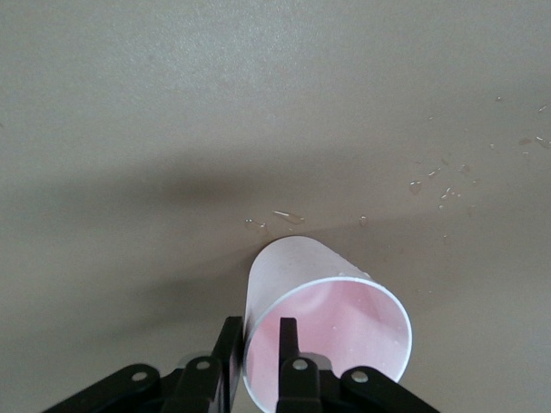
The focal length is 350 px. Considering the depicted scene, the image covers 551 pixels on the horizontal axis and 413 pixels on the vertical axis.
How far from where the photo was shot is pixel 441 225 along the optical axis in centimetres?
23.8

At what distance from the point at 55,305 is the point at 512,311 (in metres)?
0.319

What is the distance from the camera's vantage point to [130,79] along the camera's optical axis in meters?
0.184

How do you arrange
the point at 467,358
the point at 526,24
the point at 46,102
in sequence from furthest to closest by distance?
the point at 467,358 → the point at 526,24 → the point at 46,102

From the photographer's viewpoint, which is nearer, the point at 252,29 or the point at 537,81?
the point at 252,29

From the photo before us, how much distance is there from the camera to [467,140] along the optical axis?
225mm

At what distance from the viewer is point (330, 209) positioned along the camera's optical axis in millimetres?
221

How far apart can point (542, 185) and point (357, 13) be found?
179 millimetres

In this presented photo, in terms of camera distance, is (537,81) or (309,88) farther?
(537,81)

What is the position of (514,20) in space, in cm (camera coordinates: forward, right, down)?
(21.1, 14.7, -11.4)

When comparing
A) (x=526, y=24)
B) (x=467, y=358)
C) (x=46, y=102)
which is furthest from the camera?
(x=467, y=358)

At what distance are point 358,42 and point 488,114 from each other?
10.1cm

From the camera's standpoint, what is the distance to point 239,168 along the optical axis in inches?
8.07

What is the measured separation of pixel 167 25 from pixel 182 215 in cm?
10.1

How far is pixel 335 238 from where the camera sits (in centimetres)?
22.6

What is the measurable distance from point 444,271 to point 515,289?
0.219 feet

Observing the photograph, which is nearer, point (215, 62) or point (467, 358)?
point (215, 62)

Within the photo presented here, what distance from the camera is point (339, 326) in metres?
0.196

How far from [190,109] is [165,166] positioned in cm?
3.4

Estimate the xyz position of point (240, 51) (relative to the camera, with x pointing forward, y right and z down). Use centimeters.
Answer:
(18.9, -1.9, -8.4)

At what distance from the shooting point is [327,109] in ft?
0.673

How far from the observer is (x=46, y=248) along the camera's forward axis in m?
0.198

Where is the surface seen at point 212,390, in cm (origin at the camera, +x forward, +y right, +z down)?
(10.4, -1.8, 5.4)
